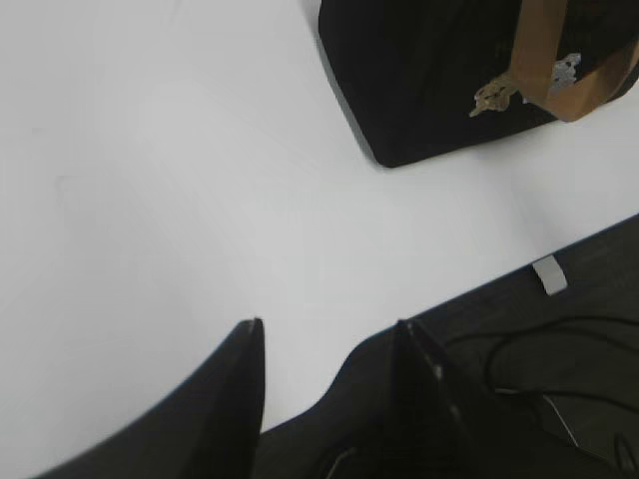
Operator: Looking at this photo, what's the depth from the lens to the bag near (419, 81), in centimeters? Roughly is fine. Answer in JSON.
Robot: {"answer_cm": 28}
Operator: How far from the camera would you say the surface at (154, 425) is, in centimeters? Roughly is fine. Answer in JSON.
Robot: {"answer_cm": 7}
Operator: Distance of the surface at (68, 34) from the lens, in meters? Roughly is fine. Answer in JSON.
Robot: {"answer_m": 0.34}
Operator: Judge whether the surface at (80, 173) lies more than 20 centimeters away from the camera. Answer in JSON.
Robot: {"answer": true}
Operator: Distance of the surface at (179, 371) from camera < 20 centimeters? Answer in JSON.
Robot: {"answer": false}
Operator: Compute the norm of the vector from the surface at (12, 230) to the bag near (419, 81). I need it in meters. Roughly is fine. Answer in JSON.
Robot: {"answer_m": 0.25}
